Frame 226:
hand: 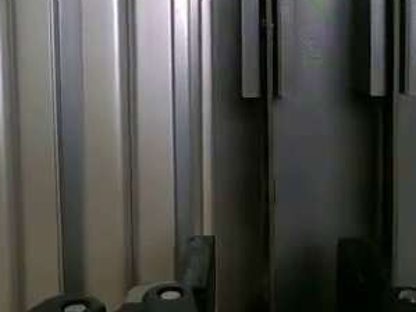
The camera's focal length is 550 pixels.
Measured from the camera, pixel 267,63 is 0.156 m away.
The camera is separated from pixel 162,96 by 0.187 m.
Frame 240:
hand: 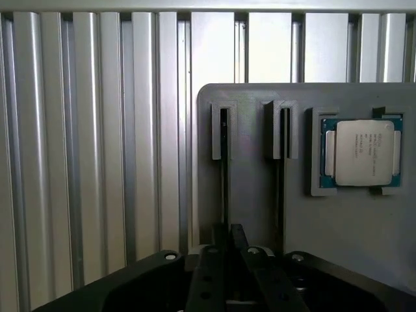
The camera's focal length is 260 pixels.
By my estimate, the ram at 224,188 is 0.169 m from the camera.
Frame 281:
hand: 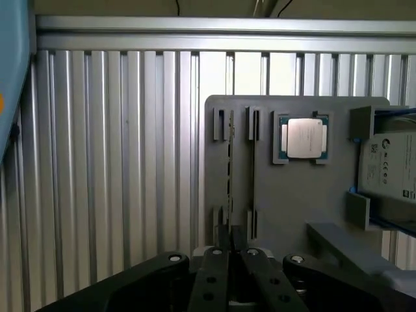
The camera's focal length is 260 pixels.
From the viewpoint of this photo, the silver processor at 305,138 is 0.270 m away.
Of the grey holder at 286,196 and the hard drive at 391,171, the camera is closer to the hard drive.
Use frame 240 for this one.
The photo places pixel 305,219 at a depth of 0.177 m.
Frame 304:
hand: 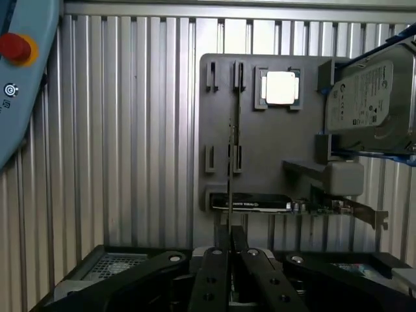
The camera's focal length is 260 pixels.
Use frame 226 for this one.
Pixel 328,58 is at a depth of 0.172 m.
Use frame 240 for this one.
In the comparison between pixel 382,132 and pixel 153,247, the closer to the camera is pixel 382,132.
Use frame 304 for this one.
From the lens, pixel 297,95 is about 0.337 m away.
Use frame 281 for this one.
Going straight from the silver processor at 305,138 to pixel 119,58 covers 0.223 m.
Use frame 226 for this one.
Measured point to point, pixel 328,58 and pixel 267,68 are 0.027 m apart.
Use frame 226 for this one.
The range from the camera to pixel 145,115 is 0.188 m.
